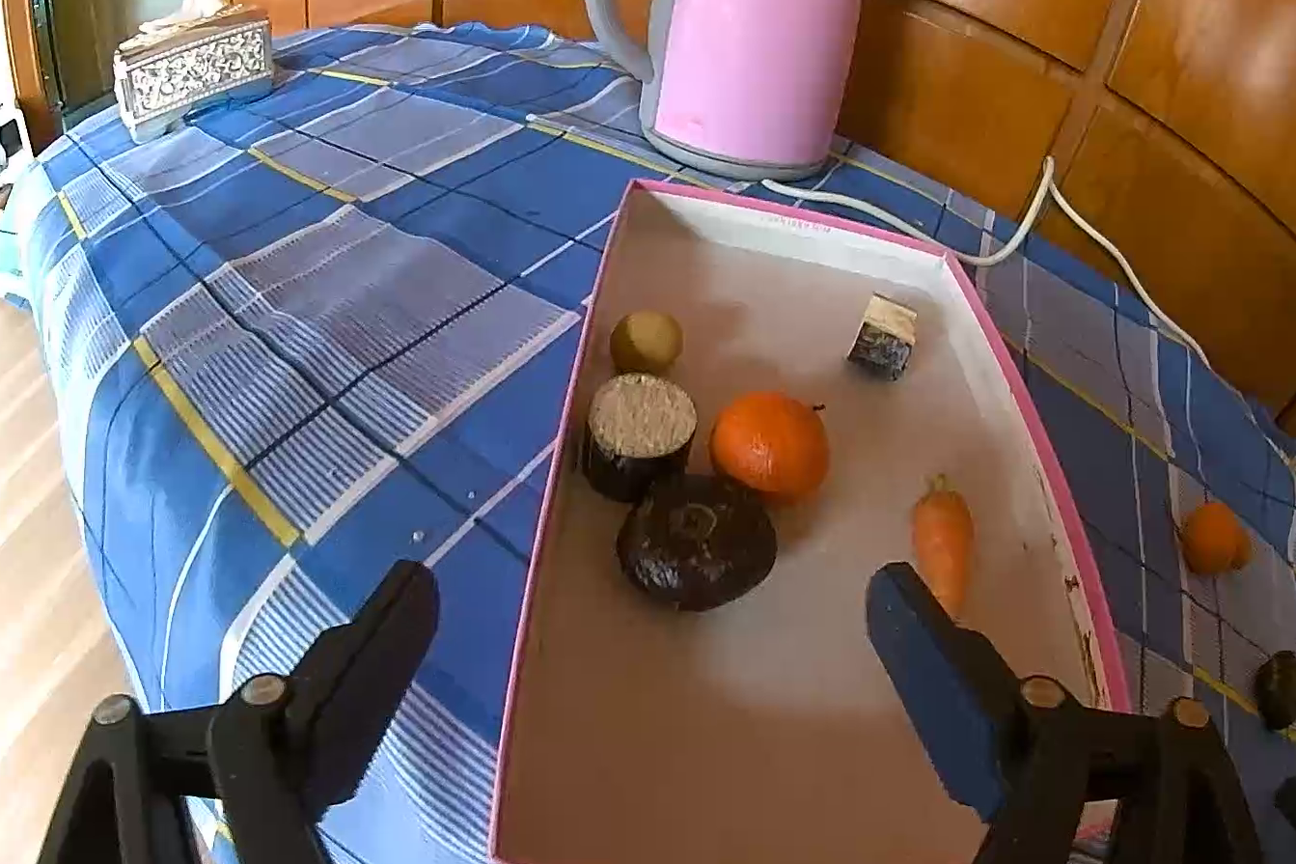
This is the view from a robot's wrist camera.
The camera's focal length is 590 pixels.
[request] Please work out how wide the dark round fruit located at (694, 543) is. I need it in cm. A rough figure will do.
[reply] Around 4 cm
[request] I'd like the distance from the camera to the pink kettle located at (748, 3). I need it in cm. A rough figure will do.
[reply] Around 30 cm
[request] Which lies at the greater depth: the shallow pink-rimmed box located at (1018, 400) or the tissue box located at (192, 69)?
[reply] The tissue box
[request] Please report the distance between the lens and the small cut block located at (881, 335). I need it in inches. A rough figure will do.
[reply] Around 9 in
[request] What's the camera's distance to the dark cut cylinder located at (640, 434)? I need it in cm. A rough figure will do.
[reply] Around 18 cm
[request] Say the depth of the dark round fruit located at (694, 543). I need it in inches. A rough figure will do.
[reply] Around 6 in
